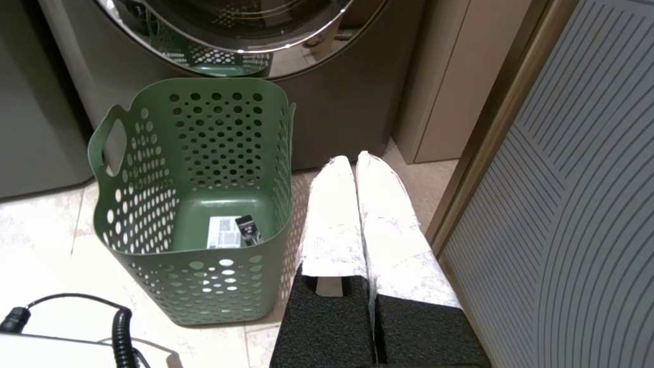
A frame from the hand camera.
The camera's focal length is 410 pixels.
How far is the surface at (530, 267) from me, looking through this camera?
(A) 53.9 centimetres
(B) 76.4 centimetres
A
what is distance of the surface at (12, 189) to the camera
(A) 52.8 centimetres
(B) 87.0 centimetres
B
What's the depth of the surface at (588, 173) in this frame?
(A) 43.6 centimetres
(B) 191.2 centimetres
(C) 91.3 centimetres
(D) 400.4 centimetres
A
Estimate the distance that separates the surface at (12, 189) and the surface at (500, 341).
(A) 637.6 centimetres
(B) 186.8 centimetres
(C) 101.2 centimetres
(D) 345.1 centimetres
C
Measure the straight-line distance from the surface at (412, 172) to the surface at (273, 101).
(A) 31.2 centimetres
(B) 45.3 centimetres
B
In this image, which is closer: the surface at (412, 172) or the surface at (511, 63)?
(A) the surface at (412, 172)
(B) the surface at (511, 63)
B
